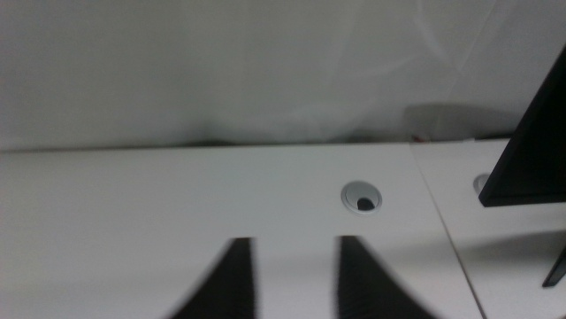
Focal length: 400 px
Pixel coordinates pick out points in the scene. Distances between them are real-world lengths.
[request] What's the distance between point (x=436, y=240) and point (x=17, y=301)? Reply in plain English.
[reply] ~48.6 centimeters
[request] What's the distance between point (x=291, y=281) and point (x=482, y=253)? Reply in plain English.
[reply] ~25.0 centimeters
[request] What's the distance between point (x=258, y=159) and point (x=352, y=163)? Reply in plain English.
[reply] ~13.9 centimeters
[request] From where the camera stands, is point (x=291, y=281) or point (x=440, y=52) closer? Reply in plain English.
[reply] Point (x=291, y=281) is closest.
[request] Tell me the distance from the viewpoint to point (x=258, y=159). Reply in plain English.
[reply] Close to 57.8 centimeters.
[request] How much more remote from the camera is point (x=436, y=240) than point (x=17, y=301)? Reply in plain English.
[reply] Close to 9.8 centimeters.
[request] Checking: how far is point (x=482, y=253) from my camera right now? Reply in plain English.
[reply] Estimated at 50.9 centimeters.
